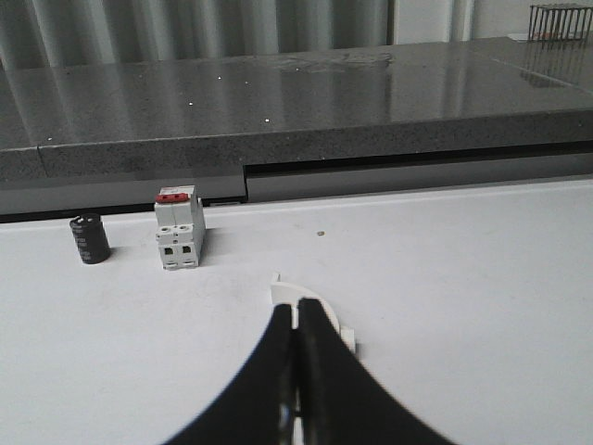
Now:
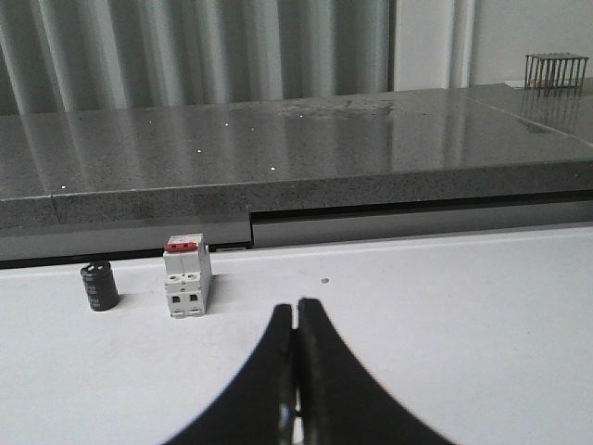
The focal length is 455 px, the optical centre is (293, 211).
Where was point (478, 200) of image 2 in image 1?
[478, 152]
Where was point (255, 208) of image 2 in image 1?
[249, 160]
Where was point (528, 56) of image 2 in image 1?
[533, 6]
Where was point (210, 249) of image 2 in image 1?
[204, 204]
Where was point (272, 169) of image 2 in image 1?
[267, 120]
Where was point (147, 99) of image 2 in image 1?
[136, 54]
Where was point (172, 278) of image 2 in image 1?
[164, 230]
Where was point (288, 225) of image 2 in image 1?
[283, 179]
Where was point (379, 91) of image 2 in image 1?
[378, 44]
